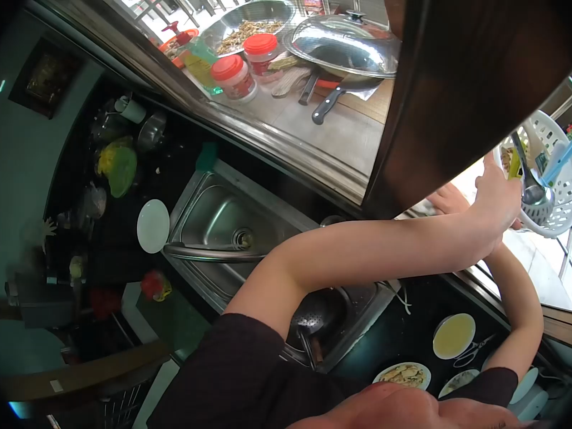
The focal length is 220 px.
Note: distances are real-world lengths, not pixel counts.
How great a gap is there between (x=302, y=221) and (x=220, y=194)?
400mm

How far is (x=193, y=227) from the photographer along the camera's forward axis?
853 millimetres

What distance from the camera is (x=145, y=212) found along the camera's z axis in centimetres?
81.6

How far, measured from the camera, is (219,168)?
0.782m

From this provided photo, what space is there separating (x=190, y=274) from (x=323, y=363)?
0.568 meters

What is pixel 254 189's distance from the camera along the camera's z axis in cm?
72.6

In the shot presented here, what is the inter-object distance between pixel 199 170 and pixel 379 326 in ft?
2.722

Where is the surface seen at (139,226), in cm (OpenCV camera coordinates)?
(-65.4, 5.5, 82.6)

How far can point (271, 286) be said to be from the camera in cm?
22.5

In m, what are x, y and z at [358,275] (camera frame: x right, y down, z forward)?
(0.070, 0.058, 0.197)

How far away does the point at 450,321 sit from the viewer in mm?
432

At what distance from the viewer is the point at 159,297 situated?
1387 mm

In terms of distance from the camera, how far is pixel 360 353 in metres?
0.540

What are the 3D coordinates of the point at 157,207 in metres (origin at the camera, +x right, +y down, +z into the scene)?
(-0.530, -0.028, 0.799)

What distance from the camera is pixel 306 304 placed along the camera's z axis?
0.677 meters
